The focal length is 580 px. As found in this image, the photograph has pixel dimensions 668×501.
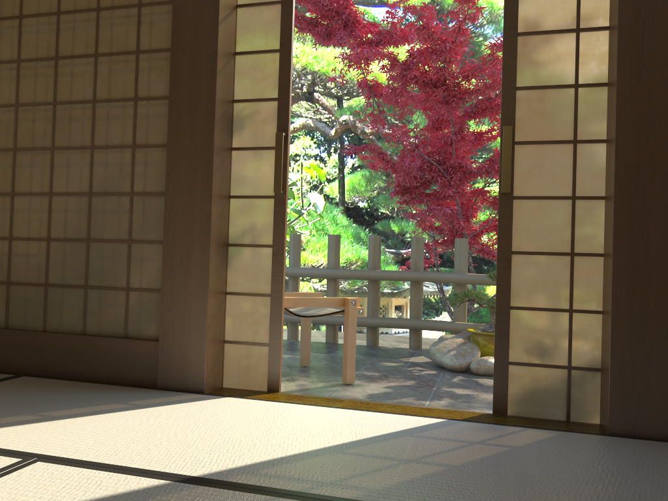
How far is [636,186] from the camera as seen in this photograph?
2.32m

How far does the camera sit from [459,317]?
5.19 metres

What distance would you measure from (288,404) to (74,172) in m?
1.72

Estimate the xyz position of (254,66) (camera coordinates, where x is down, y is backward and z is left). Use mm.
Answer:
(-953, -2991, 410)

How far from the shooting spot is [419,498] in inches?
63.2

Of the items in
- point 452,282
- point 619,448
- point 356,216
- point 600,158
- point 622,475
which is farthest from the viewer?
point 356,216

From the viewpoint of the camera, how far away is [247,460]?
187 centimetres

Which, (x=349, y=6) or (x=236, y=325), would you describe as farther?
(x=349, y=6)

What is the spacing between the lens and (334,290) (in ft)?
18.1

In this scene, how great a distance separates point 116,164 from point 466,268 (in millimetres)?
3252

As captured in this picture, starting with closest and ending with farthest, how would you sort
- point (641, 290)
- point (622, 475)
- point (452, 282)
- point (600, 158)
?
point (622, 475) → point (641, 290) → point (600, 158) → point (452, 282)

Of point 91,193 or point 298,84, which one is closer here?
point 91,193

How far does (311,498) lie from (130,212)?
1.97 metres

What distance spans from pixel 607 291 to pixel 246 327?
169 cm

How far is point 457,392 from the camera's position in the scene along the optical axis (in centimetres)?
350

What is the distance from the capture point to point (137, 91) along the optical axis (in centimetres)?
304

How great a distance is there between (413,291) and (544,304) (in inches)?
108

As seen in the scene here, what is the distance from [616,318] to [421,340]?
9.99 ft

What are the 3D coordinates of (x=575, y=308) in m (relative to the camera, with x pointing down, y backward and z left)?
(0.26, -2.55, -1.06)

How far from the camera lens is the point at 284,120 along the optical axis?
2.93 metres

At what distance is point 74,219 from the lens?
3125mm

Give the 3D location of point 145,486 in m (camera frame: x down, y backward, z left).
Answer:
(0.66, -1.62, 0.53)

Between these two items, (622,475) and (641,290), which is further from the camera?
(641,290)
